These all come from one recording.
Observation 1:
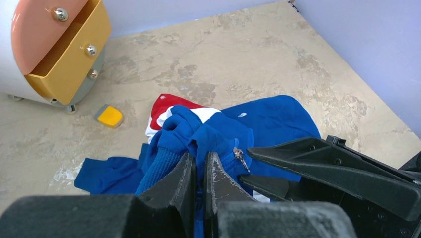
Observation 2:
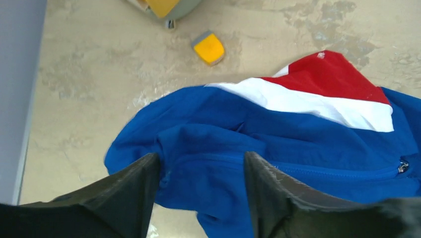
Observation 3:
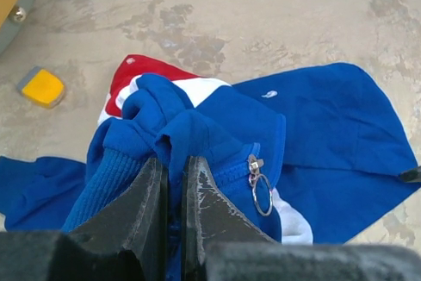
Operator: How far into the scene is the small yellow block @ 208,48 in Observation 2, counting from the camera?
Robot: about 36.2 centimetres
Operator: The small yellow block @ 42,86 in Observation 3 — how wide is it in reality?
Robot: about 5.9 centimetres
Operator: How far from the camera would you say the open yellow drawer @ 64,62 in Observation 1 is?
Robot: about 36.5 centimetres
